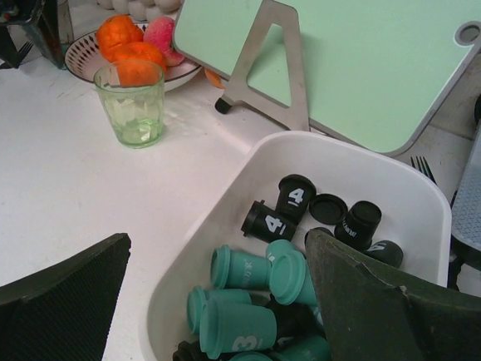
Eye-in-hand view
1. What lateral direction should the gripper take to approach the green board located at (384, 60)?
right
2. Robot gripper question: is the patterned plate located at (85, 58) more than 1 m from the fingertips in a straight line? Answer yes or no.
no
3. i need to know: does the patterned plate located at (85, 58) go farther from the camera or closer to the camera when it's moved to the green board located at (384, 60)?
closer
